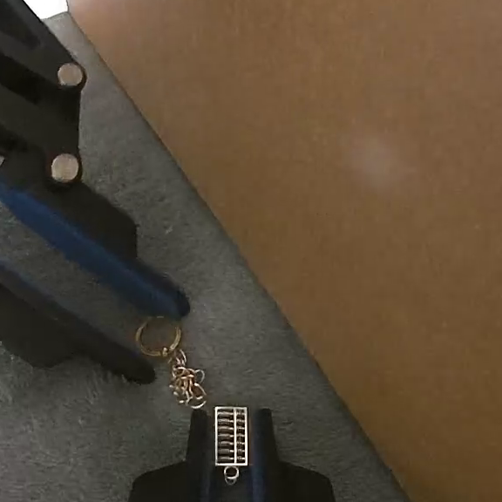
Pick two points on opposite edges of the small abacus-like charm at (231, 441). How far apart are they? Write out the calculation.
True span ≈ 1.7 cm
Endpoints: (231, 407), (231, 484)
Span in pixels = 484 - 407 = 77 px
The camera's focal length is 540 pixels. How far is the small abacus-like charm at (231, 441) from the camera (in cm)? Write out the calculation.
Depth = focal length × true span / span in pixels = 540 × 1.7 / 77 = 11.9 cm
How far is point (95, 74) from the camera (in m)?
0.195
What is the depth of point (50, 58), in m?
0.125
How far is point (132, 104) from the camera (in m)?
0.182
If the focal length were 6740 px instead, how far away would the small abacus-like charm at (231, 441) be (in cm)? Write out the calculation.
Depth = focal length × true span / span in pixels = 6740 × 1.7 / 77 = 148.8 cm
